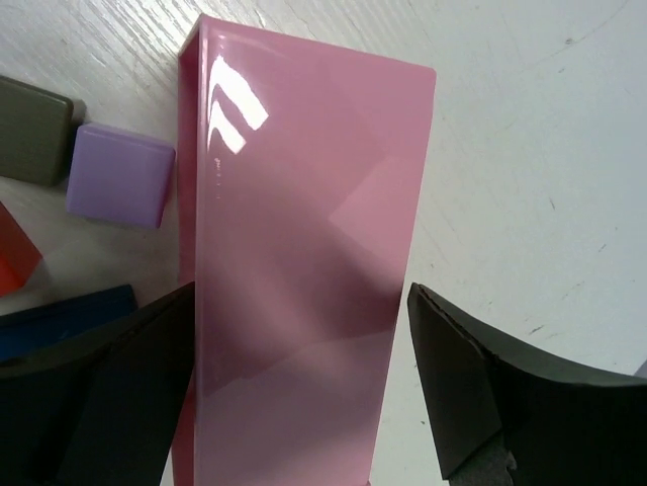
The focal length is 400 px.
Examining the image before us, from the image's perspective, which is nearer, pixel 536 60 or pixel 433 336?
pixel 433 336

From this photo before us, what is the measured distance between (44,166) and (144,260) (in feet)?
0.190

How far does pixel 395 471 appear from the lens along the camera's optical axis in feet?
0.930

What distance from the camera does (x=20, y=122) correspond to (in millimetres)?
116

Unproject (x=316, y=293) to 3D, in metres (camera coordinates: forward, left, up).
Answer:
(0.120, 0.002, -0.013)

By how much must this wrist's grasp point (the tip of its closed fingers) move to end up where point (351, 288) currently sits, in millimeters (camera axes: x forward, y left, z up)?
(-25, -15, 4)

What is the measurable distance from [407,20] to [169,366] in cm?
17.7

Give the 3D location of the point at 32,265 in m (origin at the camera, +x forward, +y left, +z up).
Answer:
(0.145, 0.108, -0.006)

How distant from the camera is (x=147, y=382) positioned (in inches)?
4.05

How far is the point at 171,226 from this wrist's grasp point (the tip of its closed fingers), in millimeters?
68

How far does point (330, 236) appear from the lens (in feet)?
0.383

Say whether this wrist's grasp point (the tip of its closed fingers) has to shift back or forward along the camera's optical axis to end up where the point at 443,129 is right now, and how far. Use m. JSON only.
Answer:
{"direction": "forward", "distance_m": 0.059}

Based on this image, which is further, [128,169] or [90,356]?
[128,169]

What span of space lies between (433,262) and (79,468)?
19.7 cm

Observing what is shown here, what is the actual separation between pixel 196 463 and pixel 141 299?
0.257ft

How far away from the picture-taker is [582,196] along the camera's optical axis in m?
0.269

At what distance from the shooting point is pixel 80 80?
0.142 metres

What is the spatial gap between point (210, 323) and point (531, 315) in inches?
10.12

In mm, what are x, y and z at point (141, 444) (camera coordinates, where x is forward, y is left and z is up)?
(100, 47, -50)

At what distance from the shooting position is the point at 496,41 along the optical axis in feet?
0.670

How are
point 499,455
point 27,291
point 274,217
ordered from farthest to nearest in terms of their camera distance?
point 27,291 → point 274,217 → point 499,455

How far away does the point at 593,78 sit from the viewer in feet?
0.784

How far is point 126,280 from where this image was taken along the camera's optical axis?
0.170m

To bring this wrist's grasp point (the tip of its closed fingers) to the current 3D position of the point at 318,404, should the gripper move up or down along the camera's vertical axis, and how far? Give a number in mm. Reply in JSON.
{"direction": "down", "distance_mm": 36}

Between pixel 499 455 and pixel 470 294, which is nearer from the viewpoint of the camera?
pixel 499 455

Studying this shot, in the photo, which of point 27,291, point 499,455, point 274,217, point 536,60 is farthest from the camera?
point 536,60

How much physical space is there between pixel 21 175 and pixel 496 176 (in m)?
0.227
